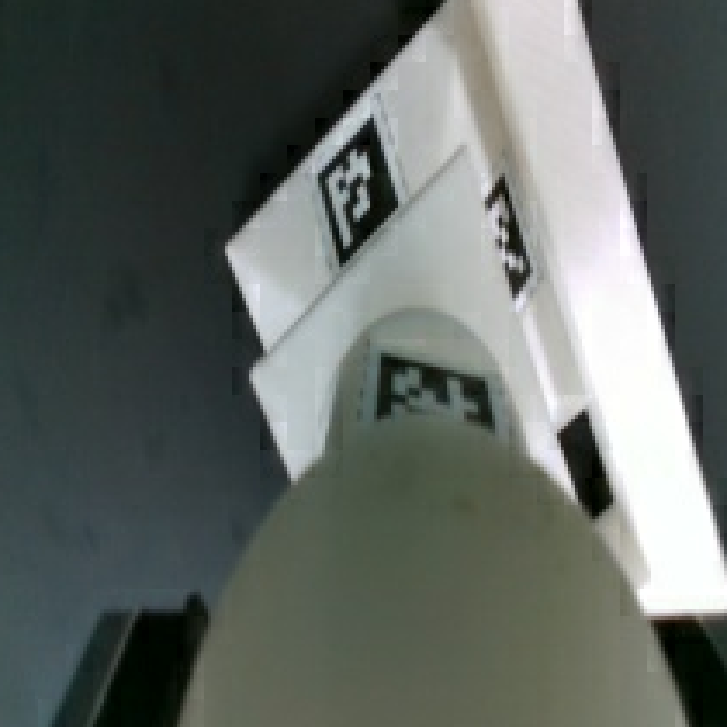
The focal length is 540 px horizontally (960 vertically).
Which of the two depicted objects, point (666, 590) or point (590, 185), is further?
point (666, 590)

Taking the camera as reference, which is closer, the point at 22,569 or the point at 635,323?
the point at 635,323

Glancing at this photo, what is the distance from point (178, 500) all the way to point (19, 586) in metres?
0.067

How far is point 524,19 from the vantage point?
0.454ft

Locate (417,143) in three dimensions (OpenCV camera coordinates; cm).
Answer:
(1.6, -3.6, 15.8)

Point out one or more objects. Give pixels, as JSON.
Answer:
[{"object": "bulb", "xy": [417, 604]}]

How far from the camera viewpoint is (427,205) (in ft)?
0.386

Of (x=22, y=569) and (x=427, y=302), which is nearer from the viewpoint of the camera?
(x=427, y=302)

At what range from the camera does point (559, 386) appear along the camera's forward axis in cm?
17.5

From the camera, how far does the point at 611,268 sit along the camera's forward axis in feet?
0.488

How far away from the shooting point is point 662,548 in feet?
0.536

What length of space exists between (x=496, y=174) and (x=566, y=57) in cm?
2.9

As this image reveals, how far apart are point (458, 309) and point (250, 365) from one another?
0.307 feet

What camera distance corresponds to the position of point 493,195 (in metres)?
0.163

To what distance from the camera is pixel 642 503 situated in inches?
6.37

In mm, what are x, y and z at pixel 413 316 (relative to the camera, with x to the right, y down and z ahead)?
(11, -6, 120)

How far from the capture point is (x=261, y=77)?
0.175 metres
